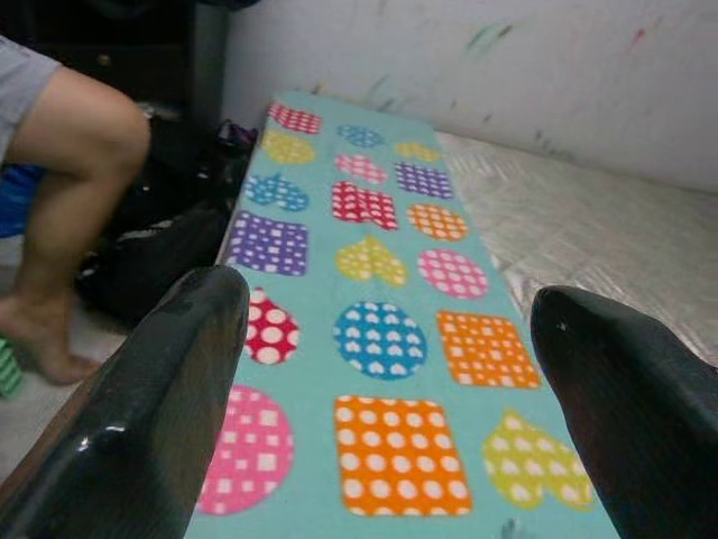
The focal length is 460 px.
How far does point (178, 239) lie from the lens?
0.881 meters

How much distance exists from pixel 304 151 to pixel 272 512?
2.482ft

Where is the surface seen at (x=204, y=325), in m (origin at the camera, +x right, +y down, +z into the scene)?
(-0.025, 0.009, 0.074)

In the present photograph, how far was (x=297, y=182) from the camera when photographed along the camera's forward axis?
89.0 cm

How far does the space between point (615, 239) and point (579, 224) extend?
0.289ft

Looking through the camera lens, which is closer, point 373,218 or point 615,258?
point 373,218

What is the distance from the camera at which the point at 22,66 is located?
591 mm

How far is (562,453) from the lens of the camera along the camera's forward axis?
0.544 metres

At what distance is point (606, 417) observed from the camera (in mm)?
75

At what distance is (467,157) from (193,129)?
712 mm

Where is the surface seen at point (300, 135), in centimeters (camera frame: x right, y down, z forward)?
(-14.5, -31.1, 105.2)

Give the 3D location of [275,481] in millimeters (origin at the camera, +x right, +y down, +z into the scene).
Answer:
(-83, 199, 433)

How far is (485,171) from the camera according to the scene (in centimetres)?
122.4

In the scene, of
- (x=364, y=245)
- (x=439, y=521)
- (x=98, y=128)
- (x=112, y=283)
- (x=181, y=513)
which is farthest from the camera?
(x=112, y=283)

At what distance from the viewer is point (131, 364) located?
0.062 metres

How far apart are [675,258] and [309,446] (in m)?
1.037

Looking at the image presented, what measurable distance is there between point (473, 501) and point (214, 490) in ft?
0.840

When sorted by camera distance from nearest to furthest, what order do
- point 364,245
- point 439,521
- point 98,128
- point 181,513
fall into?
point 181,513 → point 439,521 → point 98,128 → point 364,245

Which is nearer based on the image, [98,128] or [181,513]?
[181,513]

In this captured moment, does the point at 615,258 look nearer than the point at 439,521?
No

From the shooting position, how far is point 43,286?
2.572 ft

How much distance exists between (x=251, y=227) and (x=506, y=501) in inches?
20.76

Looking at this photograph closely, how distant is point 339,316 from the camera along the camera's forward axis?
639 mm
